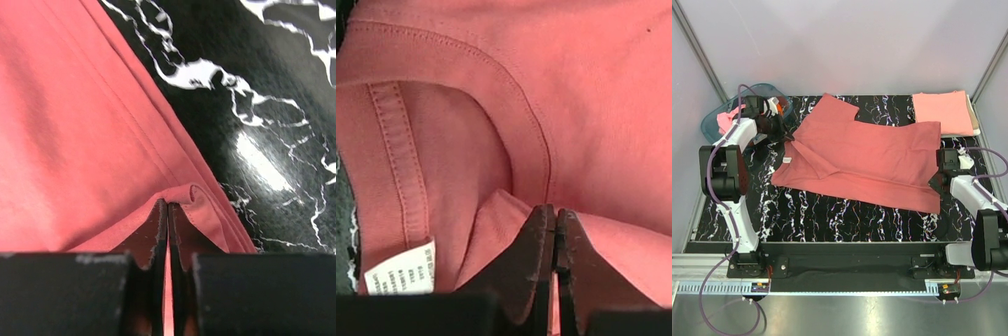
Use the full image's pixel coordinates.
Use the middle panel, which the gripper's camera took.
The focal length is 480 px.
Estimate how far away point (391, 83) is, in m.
0.185
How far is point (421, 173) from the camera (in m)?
0.201
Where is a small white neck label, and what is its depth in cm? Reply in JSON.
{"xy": [400, 268], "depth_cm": 20.7}
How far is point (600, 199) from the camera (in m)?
0.265
